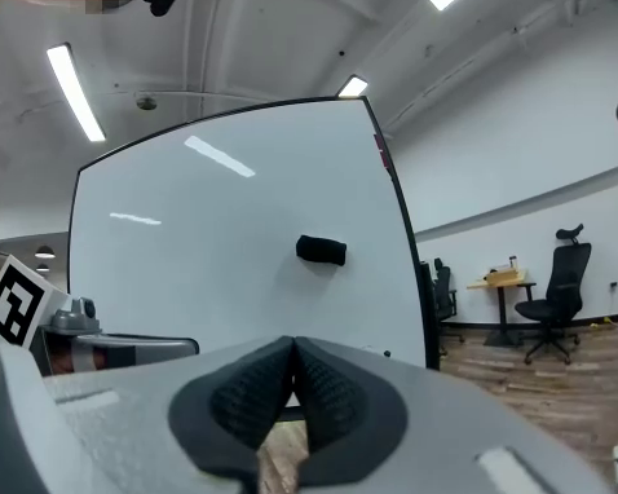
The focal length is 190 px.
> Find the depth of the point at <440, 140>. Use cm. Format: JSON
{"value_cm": 222.8}
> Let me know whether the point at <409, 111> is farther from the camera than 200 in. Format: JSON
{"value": false}
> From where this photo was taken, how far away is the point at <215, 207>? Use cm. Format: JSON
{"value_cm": 48.2}
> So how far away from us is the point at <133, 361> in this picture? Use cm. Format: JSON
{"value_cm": 10.7}
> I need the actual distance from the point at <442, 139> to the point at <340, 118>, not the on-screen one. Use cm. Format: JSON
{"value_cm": 263.1}
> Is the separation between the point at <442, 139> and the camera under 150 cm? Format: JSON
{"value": false}
